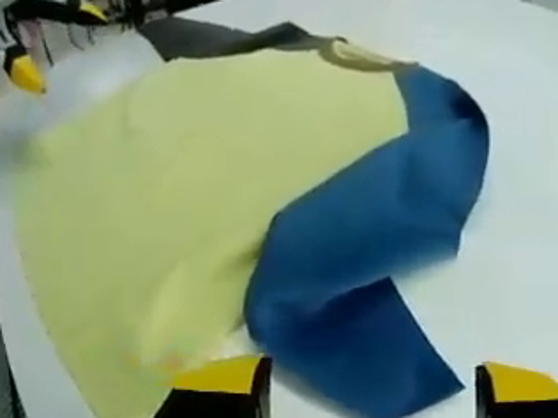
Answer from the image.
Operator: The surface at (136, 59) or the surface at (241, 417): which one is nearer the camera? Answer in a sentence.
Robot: For the surface at (136, 59) versus the surface at (241, 417), closer to the camera is the surface at (241, 417).
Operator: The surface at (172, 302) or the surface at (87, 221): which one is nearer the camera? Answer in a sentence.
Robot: For the surface at (172, 302) versus the surface at (87, 221), closer to the camera is the surface at (172, 302).
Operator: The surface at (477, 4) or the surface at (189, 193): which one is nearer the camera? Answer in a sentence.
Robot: For the surface at (477, 4) versus the surface at (189, 193), closer to the camera is the surface at (189, 193).
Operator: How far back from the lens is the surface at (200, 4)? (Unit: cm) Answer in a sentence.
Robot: The surface at (200, 4) lies at roughly 245.9 centimeters from the camera.
